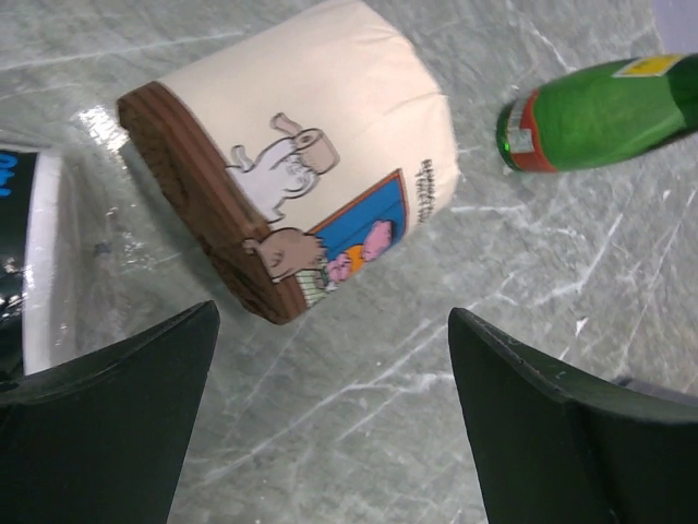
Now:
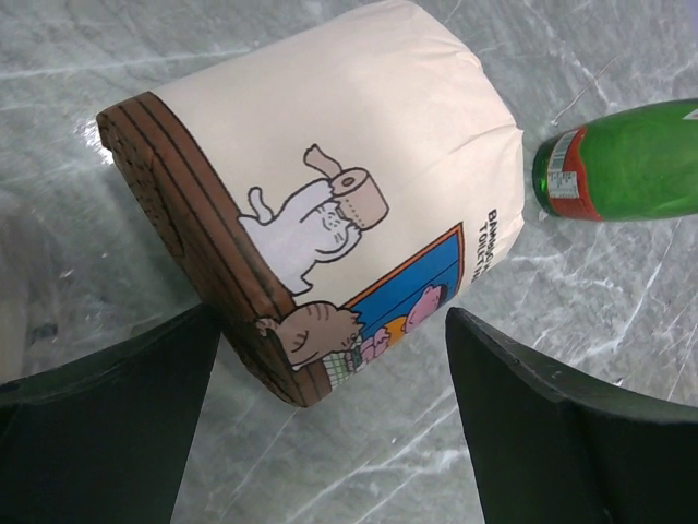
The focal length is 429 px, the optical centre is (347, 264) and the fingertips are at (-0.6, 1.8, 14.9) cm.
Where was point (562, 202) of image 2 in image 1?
[521, 157]
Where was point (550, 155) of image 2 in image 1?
[509, 115]
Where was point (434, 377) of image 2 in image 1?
[412, 310]
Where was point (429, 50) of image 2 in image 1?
[368, 37]
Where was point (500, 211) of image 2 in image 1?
[434, 160]
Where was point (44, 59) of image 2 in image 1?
[78, 46]
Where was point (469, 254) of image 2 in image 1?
[410, 196]
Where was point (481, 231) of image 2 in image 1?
[417, 177]
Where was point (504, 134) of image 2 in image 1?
[429, 99]
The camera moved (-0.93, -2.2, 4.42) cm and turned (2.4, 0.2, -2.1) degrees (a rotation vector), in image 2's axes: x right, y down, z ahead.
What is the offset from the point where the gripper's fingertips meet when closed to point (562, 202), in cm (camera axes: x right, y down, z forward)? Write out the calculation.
Same point in image 1: (521, 157)
Lens distortion: small
Corrected for the turn = (521, 157) rotated by (-2.4, -0.2, 2.1) degrees = (521, 182)
Parallax in x = 521 - 562 = -41 px
Pixels from centre = 521 - 347 = 174 px
Depth = (focal length · move right - pixels from centre · move ahead) / parallax = (429 · (-0.93) - 174 · 4.42) / (-41) = (-398.97 - 769.08) / (-41) = -1168.05 / (-41) = 28.5 cm
Right of the camera = (x - centre x) · depth / focal length = (562 - 347) · 28.5 / 429 = 14.3 cm
Down from the camera = (y - centre y) · depth / focal length = (202 - 264) · 28.5 / 429 = -4.1 cm
Offset = (right, down, depth) - fingertips = (14.3, -4.1, 28.5) - (-0.6, 1.8, 14.9) = (14.9, -5.9, 13.6) cm
Between the fingers? no
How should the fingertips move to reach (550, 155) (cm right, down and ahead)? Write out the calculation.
Same point in image 1: (509, 115)
Lens distortion: small
Corrected for the turn = (509, 115) rotated by (-2.4, -0.2, 2.1) degrees = (510, 141)
Parallax in x = 510 - 550 = -40 px
Pixels from centre = 510 - 347 = 163 px
Depth = (focal length · move right - pixels from centre · move ahead) / parallax = (429 · (-0.93) - 163 · 4.42) / (-40) = (-398.97 - 720.46) / (-40) = -1119.43 / (-40) = 28.0 cm
Right of the camera ≈ 13.4 cm
Down from the camera ≈ -7.2 cm
Offset = (right, down, depth) - fingertips = (13.4, -7.2, 28.0) - (-0.6, 1.8, 14.9) = (14.0, -9.0, 13.1) cm
Between the fingers? no
